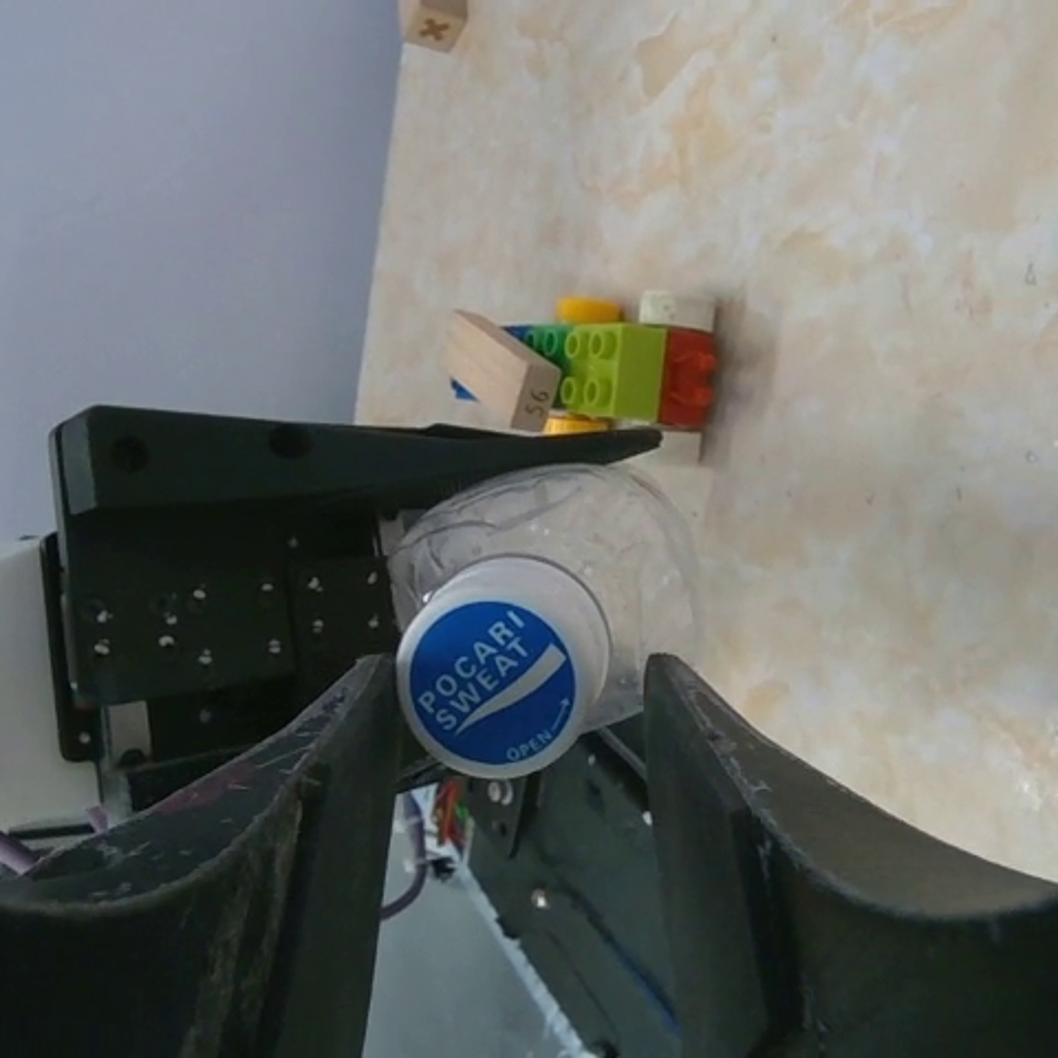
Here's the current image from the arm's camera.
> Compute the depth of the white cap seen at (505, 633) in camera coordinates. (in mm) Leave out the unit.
136
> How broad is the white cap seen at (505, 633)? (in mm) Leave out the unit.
33
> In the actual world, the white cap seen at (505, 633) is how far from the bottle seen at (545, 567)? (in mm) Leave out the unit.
17
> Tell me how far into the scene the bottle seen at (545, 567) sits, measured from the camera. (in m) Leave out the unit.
0.15
